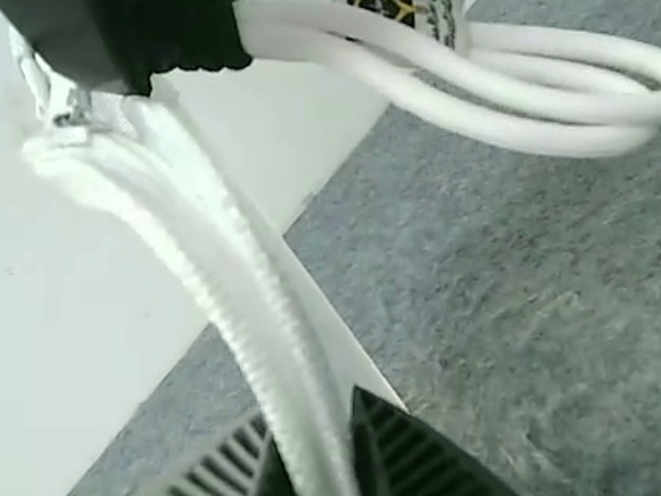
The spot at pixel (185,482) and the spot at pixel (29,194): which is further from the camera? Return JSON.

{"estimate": "spot at pixel (29,194)"}

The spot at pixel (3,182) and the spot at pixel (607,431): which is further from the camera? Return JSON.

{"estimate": "spot at pixel (3,182)"}

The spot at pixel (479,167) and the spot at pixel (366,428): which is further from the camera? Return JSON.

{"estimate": "spot at pixel (479,167)"}

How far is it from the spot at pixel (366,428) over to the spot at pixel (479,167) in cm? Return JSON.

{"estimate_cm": 23.2}

